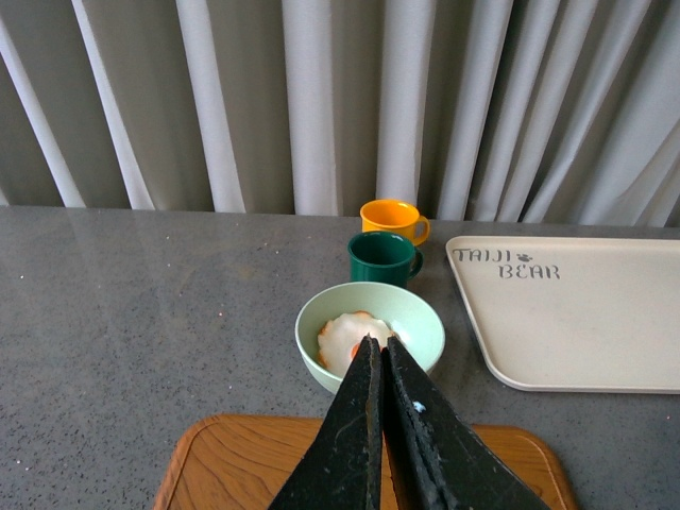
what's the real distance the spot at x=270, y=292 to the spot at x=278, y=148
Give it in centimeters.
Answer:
25.9 centimetres
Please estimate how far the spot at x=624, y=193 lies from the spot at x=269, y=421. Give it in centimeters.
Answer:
60.0 centimetres
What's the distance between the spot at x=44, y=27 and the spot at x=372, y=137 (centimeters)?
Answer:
45.9 centimetres
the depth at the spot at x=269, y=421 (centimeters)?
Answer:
34.0 centimetres
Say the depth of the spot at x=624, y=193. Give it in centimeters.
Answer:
62.1 centimetres
